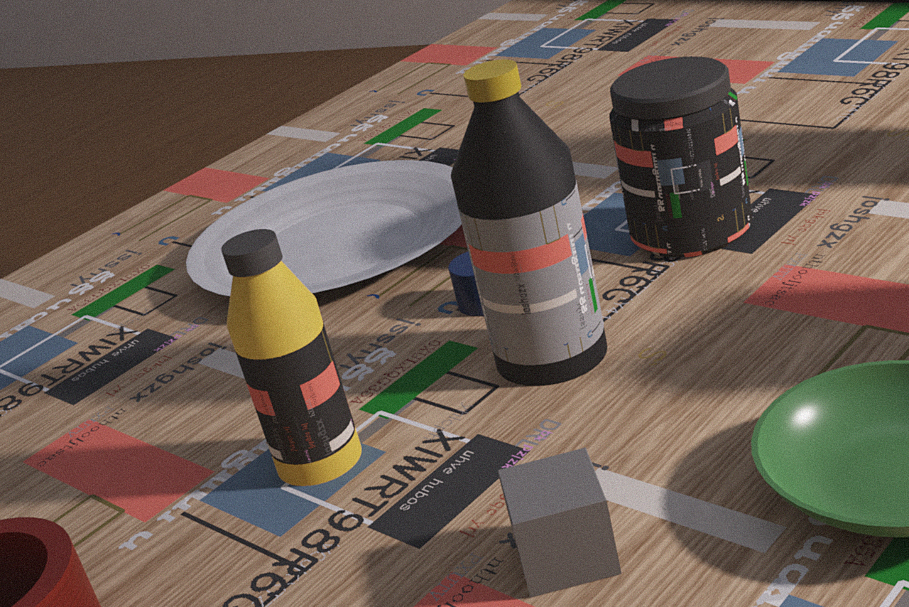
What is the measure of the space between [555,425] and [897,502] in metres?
0.20

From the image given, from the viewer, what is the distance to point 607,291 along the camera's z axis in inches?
33.56

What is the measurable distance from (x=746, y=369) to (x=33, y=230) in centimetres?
260.1

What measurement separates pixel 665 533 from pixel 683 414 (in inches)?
3.94

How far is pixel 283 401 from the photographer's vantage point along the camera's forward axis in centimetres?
70.4

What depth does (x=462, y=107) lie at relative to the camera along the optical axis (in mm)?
1230

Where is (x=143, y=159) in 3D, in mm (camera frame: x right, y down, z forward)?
(-802, -370, 3339)

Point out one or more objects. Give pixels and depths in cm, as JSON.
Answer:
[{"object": "bottle", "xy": [525, 235], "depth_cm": 72.1}]

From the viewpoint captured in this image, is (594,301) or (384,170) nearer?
(594,301)

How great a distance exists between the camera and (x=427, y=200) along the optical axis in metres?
1.03

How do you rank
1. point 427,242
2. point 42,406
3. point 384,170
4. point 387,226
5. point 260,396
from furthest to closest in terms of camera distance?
1. point 384,170
2. point 387,226
3. point 427,242
4. point 42,406
5. point 260,396

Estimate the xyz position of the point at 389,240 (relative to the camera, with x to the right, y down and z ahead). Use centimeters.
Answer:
(-5.0, -4.8, 98.9)

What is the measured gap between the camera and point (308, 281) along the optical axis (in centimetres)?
95.8

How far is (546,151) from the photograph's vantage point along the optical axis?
715 mm

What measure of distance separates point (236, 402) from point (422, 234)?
21.9 centimetres

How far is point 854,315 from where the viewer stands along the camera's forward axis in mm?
760

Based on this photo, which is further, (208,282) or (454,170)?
(208,282)

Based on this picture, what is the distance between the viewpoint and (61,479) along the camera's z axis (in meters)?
0.80
